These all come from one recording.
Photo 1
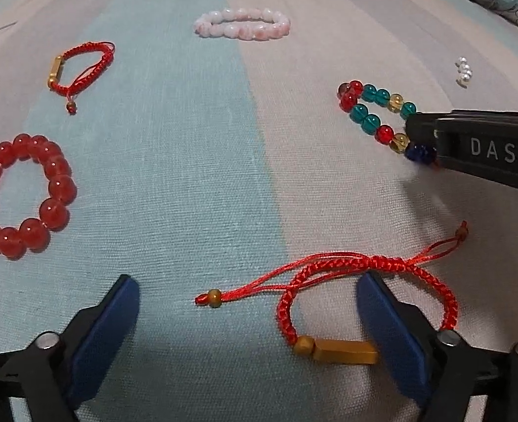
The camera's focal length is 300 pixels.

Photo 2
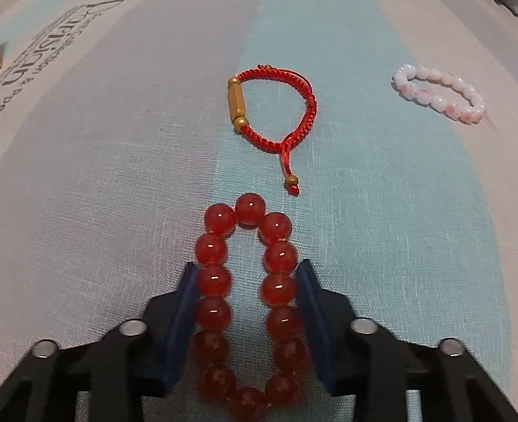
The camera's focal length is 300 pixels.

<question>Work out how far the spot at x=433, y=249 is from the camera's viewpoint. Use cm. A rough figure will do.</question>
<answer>13 centimetres</answer>
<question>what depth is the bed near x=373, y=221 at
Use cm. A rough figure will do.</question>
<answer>13 centimetres</answer>
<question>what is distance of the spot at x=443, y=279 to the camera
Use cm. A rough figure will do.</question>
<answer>12 centimetres</answer>
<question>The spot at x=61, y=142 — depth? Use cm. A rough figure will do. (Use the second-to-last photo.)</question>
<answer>14 centimetres</answer>
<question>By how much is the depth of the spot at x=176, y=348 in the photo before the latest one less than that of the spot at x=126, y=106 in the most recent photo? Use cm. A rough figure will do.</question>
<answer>8 centimetres</answer>
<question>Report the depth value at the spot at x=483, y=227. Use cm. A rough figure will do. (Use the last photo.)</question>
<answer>13 centimetres</answer>
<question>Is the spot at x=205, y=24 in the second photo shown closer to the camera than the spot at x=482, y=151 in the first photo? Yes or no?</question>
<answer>No</answer>
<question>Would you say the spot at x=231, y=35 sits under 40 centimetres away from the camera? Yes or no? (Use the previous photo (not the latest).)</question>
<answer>Yes</answer>
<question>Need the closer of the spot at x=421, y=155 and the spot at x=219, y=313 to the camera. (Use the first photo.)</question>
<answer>The spot at x=219, y=313</answer>
